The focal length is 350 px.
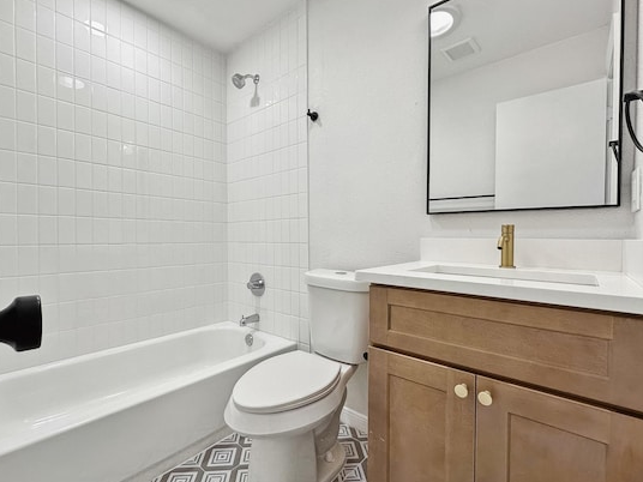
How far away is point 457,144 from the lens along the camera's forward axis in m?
1.45

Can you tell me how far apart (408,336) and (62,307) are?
1686mm

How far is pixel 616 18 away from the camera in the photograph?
1.12 metres

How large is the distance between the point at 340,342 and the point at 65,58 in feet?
6.29

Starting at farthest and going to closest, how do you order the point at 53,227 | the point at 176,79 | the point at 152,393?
the point at 176,79
the point at 53,227
the point at 152,393

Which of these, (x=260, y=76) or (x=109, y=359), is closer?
(x=109, y=359)

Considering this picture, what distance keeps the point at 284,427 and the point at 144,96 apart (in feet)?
6.30

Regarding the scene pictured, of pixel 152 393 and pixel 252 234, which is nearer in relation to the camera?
pixel 152 393

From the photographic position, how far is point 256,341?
2.14 m

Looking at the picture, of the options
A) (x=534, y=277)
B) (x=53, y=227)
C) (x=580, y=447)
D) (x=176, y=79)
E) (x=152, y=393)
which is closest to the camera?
(x=580, y=447)

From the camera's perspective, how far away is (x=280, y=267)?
2.12m

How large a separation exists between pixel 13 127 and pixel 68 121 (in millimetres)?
230

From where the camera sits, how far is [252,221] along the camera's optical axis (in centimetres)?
229

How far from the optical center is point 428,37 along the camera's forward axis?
59.0 inches

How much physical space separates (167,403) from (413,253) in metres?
1.24

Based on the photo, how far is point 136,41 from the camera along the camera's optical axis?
77.4 inches

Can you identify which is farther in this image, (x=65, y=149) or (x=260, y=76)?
(x=260, y=76)

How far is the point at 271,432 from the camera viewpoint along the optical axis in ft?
3.78

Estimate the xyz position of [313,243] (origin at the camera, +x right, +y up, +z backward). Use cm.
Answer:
(-5, -2, -196)

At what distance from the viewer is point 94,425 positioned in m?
1.23

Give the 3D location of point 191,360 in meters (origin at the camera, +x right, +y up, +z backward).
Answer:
(-0.83, -0.76, -2.19)

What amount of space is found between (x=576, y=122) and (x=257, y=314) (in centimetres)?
186

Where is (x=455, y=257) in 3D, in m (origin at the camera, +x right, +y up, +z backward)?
(0.54, -0.07, -1.43)
